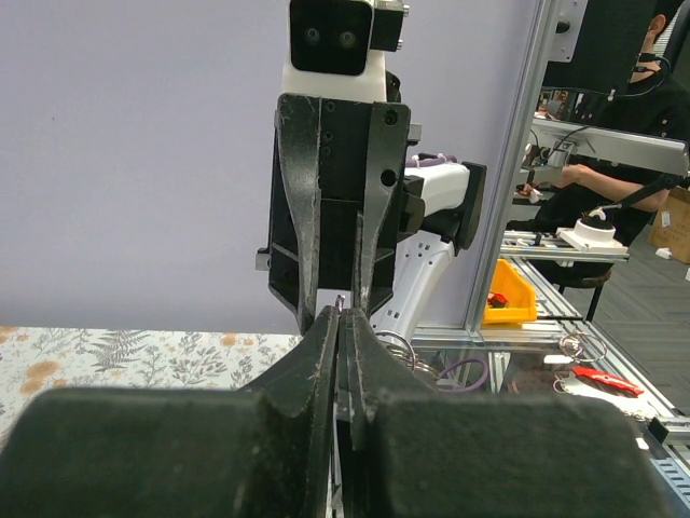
**Question:** Say how far the surface at (106,67) is from the surface at (626,281).
**Answer:** Straight-line distance, the surface at (106,67) to the surface at (626,281): 3711 mm.

**Question:** How far is the surface at (223,229) from where the picture was taken?
**Answer:** In camera coordinates, the surface at (223,229) has a depth of 785 mm.

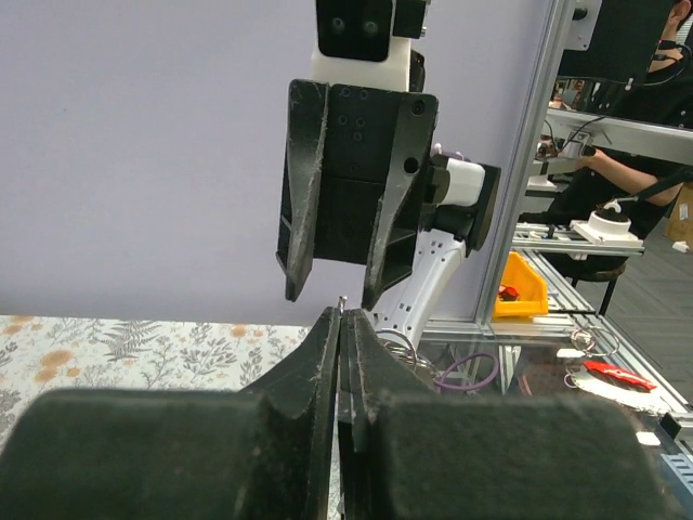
**Question:** Say how far the surface at (51,27) is from the surface at (353,215).
**Answer:** Straight-line distance, the surface at (51,27) to the surface at (353,215): 691 mm.

**Question:** How far is the surface at (353,215) from where the picture was taken?
**Answer:** In camera coordinates, the surface at (353,215) has a depth of 248 mm.

